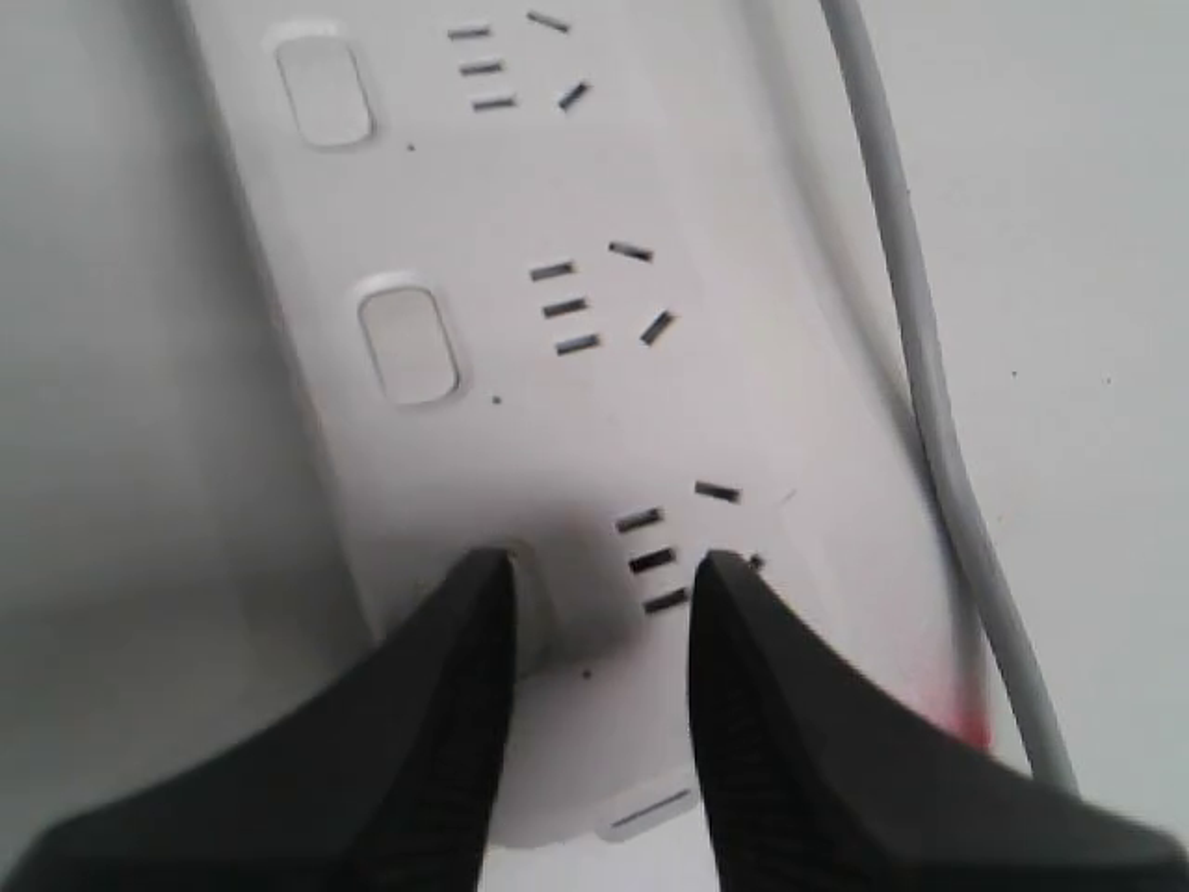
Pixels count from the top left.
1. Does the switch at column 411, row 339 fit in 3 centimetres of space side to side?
yes
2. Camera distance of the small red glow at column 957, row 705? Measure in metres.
0.186
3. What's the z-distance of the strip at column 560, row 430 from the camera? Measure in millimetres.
142
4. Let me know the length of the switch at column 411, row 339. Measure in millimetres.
19
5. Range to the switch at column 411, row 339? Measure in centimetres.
13.7
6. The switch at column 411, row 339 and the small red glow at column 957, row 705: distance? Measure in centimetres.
13.2
